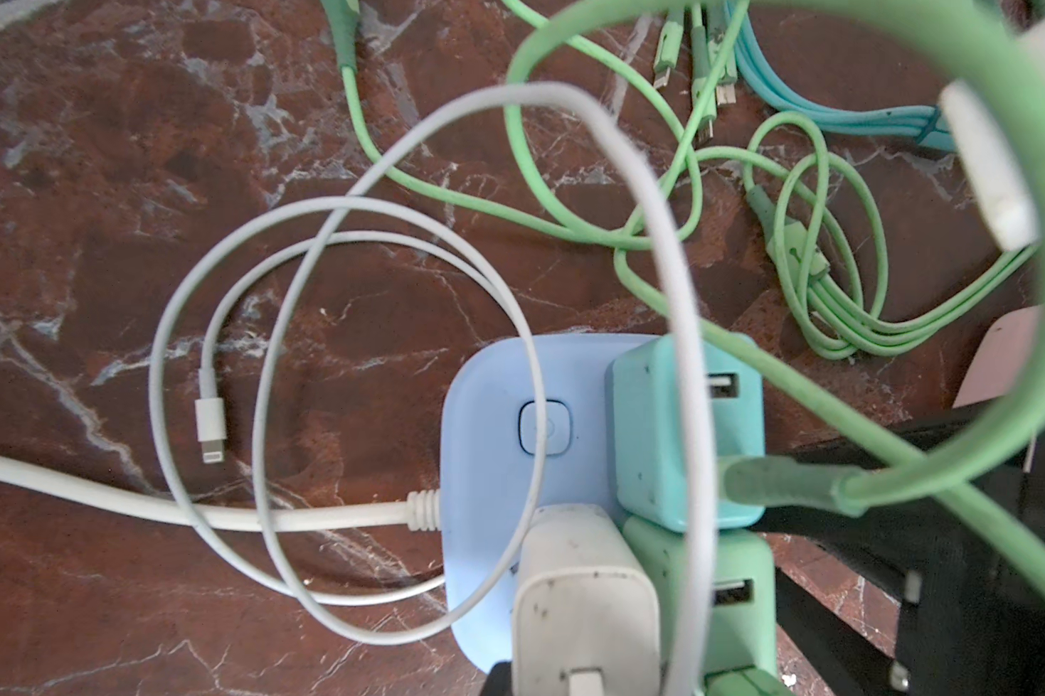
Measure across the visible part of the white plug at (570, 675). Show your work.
Actual span ≈ 2.3 cm
Opposite edges: (512, 675), (659, 675)
Apparent span = 659 - 512 = 147 px
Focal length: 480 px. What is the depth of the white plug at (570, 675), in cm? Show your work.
Distance = focal length · actual span / apparent span = 480 · 2.3 / 147 = 7.5 cm
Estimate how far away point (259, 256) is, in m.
0.157
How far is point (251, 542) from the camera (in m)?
0.157
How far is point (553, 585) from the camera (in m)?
0.075
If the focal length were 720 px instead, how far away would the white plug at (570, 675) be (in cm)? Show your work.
Distance = focal length · actual span / apparent span = 720 · 2.3 / 147 = 11.3 cm
